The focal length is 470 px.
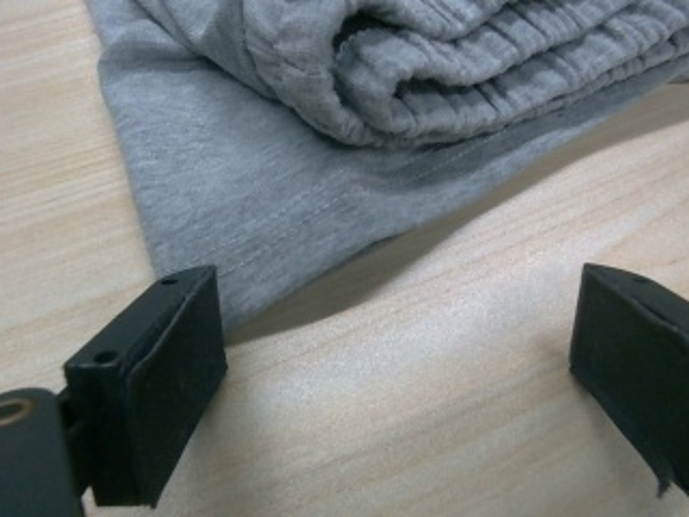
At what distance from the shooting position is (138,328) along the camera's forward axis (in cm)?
6.5

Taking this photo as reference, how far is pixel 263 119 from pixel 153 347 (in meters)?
0.082

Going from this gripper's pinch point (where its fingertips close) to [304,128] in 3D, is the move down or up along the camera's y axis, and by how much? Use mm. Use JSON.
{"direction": "up", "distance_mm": 40}

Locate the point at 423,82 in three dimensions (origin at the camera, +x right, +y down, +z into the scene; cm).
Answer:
(1.8, -4.0, 10.5)

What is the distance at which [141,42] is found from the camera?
0.138 meters

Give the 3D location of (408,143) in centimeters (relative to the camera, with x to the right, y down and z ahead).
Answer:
(1.5, -2.7, 10.9)

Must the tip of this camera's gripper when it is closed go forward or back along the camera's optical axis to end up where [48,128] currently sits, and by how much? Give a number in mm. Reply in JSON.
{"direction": "forward", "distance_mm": 24}

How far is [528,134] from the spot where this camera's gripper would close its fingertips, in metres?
0.053

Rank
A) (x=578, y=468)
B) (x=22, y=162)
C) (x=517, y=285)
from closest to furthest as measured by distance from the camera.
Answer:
(x=578, y=468) → (x=517, y=285) → (x=22, y=162)

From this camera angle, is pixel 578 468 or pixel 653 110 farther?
pixel 653 110

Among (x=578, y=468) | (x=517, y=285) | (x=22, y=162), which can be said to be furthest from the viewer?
(x=22, y=162)

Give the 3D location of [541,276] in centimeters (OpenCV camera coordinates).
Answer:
(4.7, 0.4, 11.0)

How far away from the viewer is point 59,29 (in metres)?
0.160

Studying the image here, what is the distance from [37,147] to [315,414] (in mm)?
109

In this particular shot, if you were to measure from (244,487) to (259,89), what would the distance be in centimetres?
9.9

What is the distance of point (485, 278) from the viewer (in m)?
0.110

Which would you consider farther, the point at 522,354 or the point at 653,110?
the point at 653,110

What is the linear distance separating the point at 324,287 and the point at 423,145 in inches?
1.73

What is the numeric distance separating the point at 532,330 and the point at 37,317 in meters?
0.111

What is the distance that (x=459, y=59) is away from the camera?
4.10 inches

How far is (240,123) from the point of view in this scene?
0.130 meters

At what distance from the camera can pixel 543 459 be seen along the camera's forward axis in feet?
0.294

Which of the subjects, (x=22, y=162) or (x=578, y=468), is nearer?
(x=578, y=468)

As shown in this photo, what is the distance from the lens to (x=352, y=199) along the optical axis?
0.345 feet

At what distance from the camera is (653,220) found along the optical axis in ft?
0.384

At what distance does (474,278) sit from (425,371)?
0.085 feet

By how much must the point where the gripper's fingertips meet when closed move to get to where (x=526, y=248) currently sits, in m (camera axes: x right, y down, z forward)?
(0.031, -0.009, 0.002)
